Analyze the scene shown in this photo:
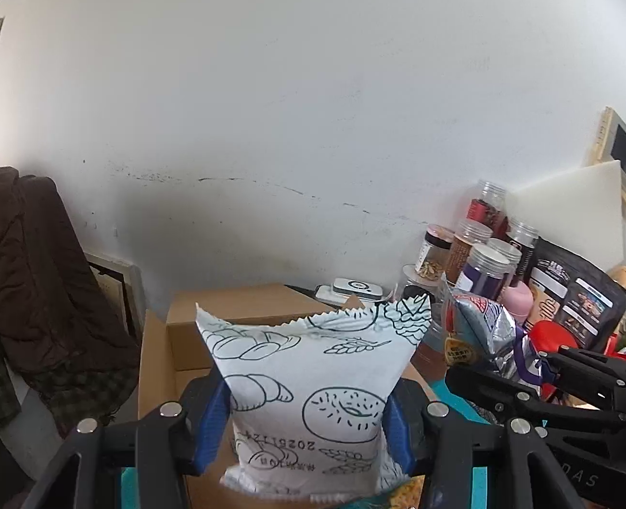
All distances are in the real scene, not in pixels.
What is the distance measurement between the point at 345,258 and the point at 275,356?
0.510m

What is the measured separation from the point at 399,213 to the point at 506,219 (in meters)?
0.210

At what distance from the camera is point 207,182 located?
23.13 inches

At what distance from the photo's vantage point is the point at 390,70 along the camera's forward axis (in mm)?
435

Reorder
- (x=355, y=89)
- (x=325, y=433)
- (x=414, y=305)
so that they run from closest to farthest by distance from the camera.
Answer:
(x=325, y=433) → (x=414, y=305) → (x=355, y=89)

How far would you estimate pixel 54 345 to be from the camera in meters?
0.452

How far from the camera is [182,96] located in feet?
1.703

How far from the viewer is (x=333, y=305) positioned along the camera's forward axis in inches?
21.53

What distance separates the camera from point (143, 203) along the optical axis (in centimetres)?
64.0

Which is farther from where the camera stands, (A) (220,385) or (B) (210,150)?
(B) (210,150)

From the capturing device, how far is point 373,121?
1.575ft

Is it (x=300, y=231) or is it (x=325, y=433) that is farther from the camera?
(x=300, y=231)

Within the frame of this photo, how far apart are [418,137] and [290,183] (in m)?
0.255

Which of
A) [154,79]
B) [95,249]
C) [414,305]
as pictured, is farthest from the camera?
[95,249]

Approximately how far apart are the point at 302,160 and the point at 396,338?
48.9 cm

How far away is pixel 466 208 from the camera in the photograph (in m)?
0.501

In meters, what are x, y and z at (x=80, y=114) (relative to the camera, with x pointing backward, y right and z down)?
(-0.567, -0.642, -0.411)

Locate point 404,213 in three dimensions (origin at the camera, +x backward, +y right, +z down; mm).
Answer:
(-534, 172, -78)

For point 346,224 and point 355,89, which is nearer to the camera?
point 355,89

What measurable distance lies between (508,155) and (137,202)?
32.60 inches

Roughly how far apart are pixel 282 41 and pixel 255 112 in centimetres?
15.3

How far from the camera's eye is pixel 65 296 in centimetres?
52.0

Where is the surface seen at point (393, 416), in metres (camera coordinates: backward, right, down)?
(-0.079, 0.025, 0.049)
